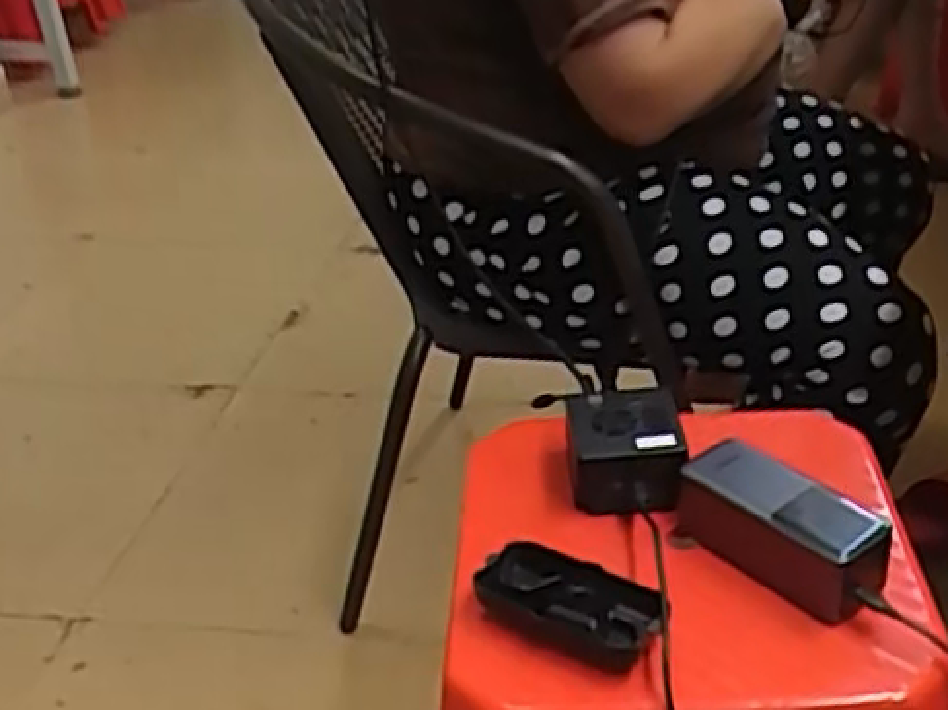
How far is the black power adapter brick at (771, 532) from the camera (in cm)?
70.6
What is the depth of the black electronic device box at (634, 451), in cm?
78.1
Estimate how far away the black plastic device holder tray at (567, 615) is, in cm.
66.0
